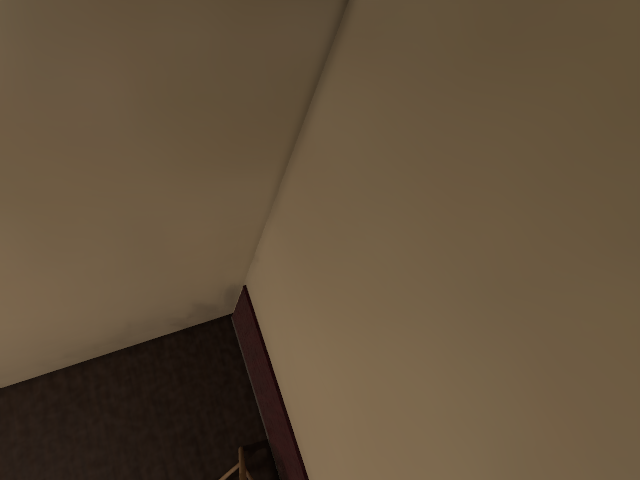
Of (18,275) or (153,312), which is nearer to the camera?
(18,275)

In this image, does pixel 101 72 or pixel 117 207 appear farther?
pixel 117 207

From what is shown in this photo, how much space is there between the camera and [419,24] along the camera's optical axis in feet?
1.154

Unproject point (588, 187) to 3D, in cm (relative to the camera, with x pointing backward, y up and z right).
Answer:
(-25.1, 3.8, 19.4)

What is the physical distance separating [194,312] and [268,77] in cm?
156.1

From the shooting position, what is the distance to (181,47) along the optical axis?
418 mm

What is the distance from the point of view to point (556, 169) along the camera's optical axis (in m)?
0.268

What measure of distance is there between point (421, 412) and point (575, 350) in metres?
0.293

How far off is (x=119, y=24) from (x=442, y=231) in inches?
16.27

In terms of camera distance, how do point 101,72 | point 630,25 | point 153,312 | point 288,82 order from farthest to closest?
point 153,312
point 288,82
point 101,72
point 630,25

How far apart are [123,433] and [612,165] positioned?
2.326 meters

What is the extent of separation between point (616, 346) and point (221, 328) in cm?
218.2

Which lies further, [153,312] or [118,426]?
[118,426]

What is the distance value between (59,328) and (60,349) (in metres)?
0.376

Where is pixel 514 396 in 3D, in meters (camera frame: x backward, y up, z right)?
(-0.357, -0.160, 0.199)

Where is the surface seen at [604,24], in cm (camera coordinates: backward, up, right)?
(-22.1, 13.7, 18.1)

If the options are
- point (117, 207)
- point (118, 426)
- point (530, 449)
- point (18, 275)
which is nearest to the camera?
point (530, 449)

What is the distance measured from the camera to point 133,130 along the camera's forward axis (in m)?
0.511

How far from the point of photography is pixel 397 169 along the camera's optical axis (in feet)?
1.433

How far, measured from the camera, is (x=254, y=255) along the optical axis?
128.4 centimetres

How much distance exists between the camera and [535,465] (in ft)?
1.160

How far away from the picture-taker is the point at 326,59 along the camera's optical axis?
1.713ft

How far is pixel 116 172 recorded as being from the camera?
58.3 centimetres
